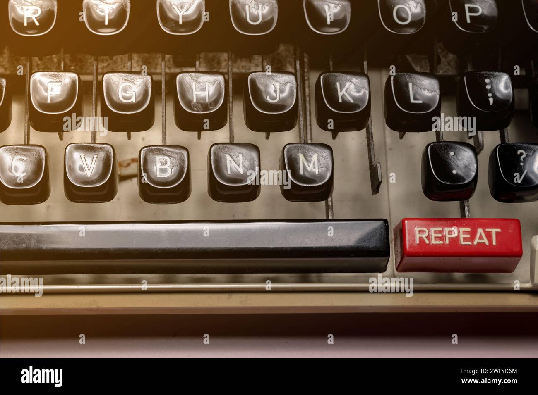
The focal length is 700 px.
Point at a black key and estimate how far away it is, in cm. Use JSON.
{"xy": [54, 100], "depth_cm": 18.7}
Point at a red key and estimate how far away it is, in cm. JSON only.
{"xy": [457, 245], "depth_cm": 18.3}
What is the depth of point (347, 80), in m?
0.190
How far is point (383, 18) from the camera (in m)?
0.191
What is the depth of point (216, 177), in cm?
18.3
